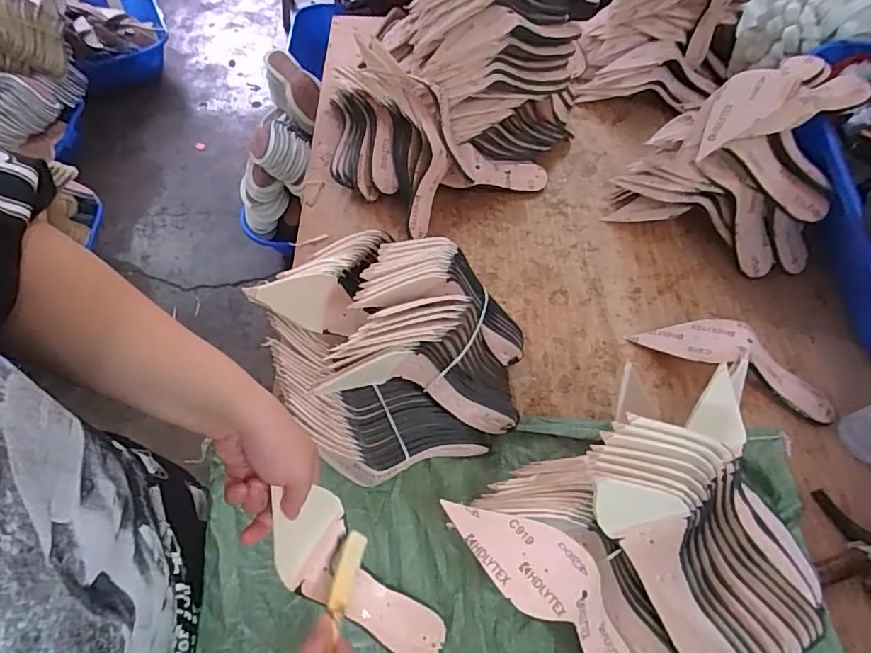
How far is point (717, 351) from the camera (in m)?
0.646
